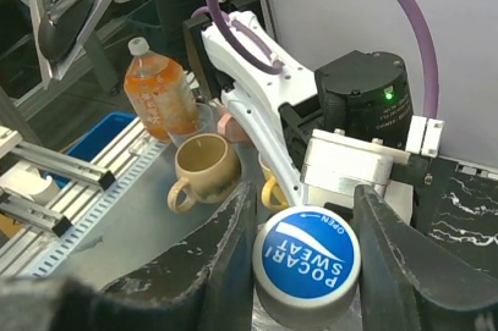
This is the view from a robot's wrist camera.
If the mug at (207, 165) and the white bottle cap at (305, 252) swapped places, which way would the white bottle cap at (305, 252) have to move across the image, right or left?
left
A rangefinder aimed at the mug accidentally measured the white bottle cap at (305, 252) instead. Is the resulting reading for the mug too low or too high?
too low
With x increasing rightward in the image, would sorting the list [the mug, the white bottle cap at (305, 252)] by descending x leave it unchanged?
no
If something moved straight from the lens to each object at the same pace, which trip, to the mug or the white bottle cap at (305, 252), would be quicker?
the white bottle cap
